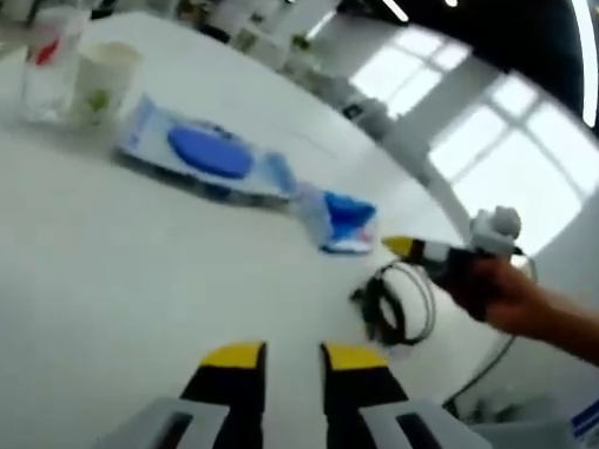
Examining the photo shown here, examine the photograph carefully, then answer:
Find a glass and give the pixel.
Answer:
(50,61)

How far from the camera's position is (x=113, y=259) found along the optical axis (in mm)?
132

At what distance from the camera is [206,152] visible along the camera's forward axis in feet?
0.817

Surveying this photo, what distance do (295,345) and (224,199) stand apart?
153 mm

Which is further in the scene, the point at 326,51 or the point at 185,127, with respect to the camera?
the point at 326,51

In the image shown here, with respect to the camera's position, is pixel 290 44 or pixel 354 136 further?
pixel 290 44

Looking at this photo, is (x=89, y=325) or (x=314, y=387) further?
(x=314, y=387)

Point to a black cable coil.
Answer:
(393, 304)

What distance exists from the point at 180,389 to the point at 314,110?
0.883m

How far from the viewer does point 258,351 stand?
3.69 inches

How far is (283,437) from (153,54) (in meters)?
0.615

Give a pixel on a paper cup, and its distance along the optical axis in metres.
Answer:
[106,81], 0.133 metres

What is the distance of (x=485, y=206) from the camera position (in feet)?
6.629

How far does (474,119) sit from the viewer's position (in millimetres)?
2192

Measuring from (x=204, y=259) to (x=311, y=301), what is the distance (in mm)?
110

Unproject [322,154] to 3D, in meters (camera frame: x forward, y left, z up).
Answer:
(0.536, -0.051, 0.153)

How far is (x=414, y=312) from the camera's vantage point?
0.367 m

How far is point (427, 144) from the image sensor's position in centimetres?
164.2

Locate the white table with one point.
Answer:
(45,269)

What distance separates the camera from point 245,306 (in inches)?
7.16

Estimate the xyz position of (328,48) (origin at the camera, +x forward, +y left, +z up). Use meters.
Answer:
(4.467, -0.660, 3.832)

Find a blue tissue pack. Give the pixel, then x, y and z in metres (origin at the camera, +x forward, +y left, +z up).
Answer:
(341, 222), at (0.341, -0.057, 0.004)
